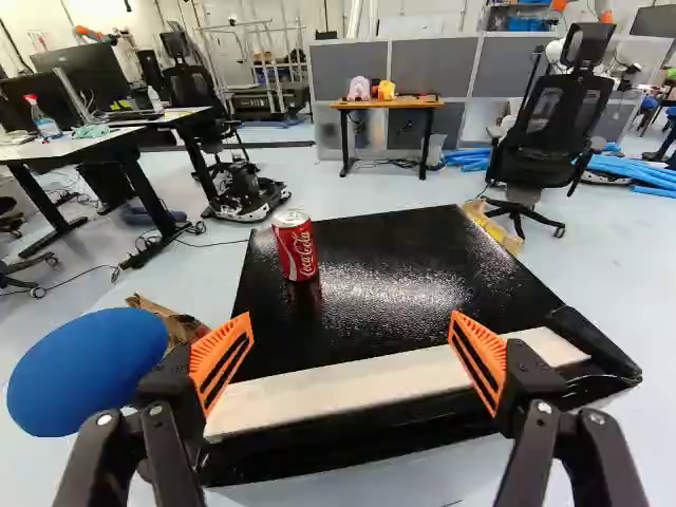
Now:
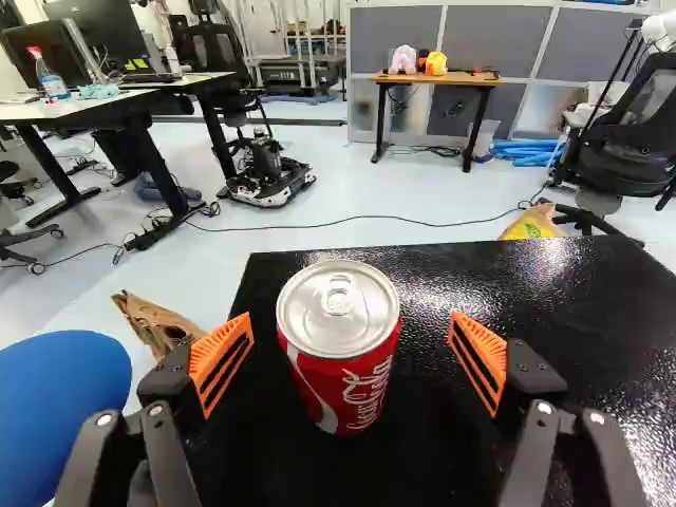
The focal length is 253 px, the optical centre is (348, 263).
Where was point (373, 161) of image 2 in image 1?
[341, 175]
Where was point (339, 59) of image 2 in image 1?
[304, 86]
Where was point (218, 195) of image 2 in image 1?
[202, 216]
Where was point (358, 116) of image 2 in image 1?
[325, 137]
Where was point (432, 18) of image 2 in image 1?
[380, 51]
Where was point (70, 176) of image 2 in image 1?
[58, 208]
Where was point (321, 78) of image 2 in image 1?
[289, 104]
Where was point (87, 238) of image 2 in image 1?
[80, 263]
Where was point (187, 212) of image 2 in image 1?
[175, 232]
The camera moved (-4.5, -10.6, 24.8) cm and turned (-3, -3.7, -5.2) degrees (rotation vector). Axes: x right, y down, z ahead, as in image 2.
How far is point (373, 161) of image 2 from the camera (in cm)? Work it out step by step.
In image 1: (341, 175)
Lens distortion: small
With the camera's turn undone = (341, 175) rotated by (3, 3.7, 5.2) degrees = (366, 160)
Disparity in x = 366 - 373 = -7 px, too small to triangulate
Depth ~ 254.1 cm
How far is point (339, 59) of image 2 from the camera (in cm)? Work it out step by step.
In image 1: (304, 86)
Lens distortion: small
With the camera's turn undone = (304, 86) rotated by (3, 3.7, 5.2) degrees = (337, 64)
Disparity in y = 64 - 59 = 5 px, too small to triangulate
Depth ~ 460.5 cm
